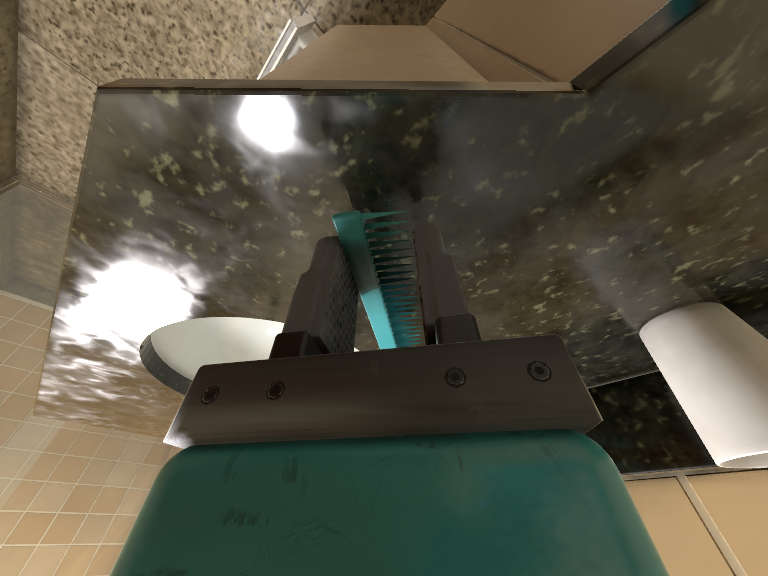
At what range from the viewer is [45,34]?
29.37 inches

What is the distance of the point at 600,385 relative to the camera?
0.33 meters

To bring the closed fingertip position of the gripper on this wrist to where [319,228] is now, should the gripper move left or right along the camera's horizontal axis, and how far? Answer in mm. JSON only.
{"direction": "left", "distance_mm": 38}

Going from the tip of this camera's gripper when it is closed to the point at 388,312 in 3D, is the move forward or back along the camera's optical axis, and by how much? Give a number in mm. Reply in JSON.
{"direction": "forward", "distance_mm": 25}

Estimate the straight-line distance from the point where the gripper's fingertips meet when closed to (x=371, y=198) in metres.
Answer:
0.04

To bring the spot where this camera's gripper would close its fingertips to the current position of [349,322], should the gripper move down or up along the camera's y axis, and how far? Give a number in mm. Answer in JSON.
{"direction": "down", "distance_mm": 28}

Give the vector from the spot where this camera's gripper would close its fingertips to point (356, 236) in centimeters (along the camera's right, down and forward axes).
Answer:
(-1.1, -0.9, -1.6)

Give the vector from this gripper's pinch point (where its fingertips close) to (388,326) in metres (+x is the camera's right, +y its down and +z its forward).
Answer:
(0.003, 0.036, 0.034)

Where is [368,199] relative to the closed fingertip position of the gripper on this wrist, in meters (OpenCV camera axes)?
(-0.008, -0.036, 0.018)

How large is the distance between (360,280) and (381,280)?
0.01 m

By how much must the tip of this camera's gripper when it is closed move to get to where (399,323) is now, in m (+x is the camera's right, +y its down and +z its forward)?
(0.010, 0.035, 0.035)

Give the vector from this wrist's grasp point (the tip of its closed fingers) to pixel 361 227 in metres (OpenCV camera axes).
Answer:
(-0.009, -0.012, -0.019)

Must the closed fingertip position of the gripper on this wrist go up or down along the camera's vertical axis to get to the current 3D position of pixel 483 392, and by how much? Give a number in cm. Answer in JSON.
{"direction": "down", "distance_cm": 3.5}

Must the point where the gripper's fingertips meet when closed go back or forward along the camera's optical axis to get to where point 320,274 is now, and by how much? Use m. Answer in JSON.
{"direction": "back", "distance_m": 0.028}

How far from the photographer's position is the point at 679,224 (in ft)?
0.53

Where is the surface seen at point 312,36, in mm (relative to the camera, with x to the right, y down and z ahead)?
(-154, -541, 582)

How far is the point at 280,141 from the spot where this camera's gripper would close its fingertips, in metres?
0.07

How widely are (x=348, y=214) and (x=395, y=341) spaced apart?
10.0cm

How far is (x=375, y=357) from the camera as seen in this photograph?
2.66 inches
